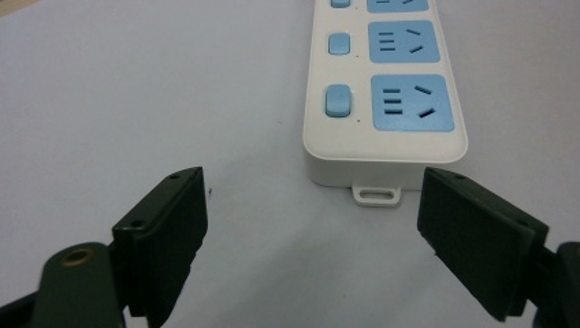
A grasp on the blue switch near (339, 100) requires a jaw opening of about 1.2 cm.
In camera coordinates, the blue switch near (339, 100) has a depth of 14.3 cm.
